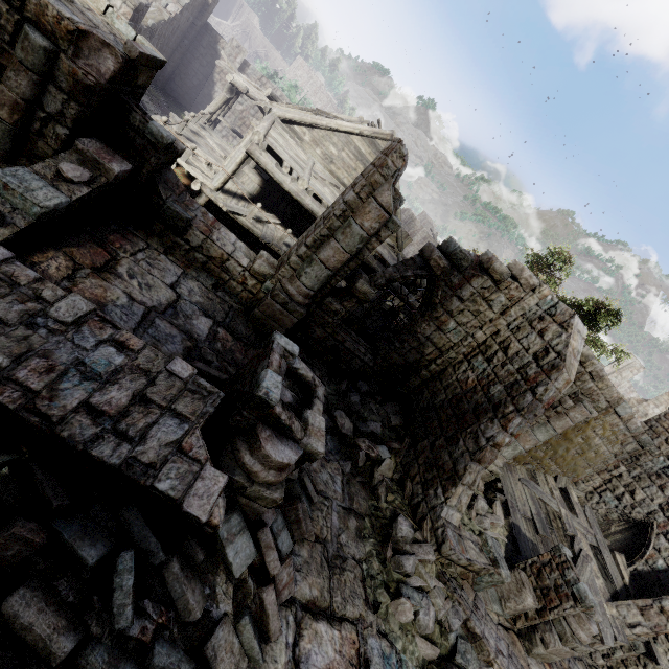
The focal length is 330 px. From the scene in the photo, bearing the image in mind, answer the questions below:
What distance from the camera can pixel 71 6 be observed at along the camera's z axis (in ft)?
17.9

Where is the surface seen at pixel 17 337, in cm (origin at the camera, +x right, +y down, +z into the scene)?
(-314, 3, 331)

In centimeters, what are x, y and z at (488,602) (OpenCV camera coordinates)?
(391, 679, 848)

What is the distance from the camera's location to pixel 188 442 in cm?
362

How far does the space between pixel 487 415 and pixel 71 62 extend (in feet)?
34.8

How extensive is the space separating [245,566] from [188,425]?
6.40 ft

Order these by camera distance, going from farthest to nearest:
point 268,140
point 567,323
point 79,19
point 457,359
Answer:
1. point 268,140
2. point 457,359
3. point 567,323
4. point 79,19

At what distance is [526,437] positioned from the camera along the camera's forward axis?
472 inches

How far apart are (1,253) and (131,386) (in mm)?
2033

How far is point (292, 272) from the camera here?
843 centimetres

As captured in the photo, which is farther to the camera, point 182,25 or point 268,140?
point 182,25

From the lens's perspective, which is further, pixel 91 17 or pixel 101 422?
pixel 91 17

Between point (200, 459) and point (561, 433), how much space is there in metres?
13.6

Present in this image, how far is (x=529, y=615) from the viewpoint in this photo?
8750 millimetres

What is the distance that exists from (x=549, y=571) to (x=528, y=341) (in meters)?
6.25

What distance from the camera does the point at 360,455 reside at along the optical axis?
794 centimetres

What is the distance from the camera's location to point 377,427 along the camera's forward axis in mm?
8992

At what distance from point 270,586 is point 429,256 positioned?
7.53 meters

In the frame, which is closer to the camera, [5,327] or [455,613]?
[5,327]

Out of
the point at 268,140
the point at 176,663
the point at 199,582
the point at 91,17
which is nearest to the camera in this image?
the point at 176,663

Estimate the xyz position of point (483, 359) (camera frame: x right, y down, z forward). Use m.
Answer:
(4.17, 0.69, 9.36)

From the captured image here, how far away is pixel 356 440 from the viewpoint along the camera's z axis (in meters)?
8.32

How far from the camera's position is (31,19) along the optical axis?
5.13 meters
